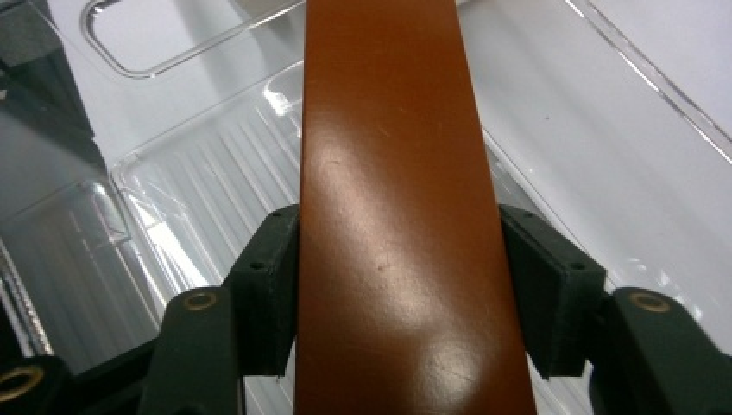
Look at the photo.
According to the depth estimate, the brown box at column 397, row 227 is 0.088 m from the camera.
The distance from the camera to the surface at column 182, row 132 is 0.169 m.
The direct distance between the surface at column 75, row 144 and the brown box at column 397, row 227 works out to 0.160 m.
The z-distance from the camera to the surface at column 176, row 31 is 0.184 m.
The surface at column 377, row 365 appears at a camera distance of 0.073 m.
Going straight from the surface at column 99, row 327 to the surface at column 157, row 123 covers 0.089 m.
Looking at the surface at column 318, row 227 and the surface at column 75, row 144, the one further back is the surface at column 75, row 144.
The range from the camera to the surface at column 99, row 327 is 0.144 m.
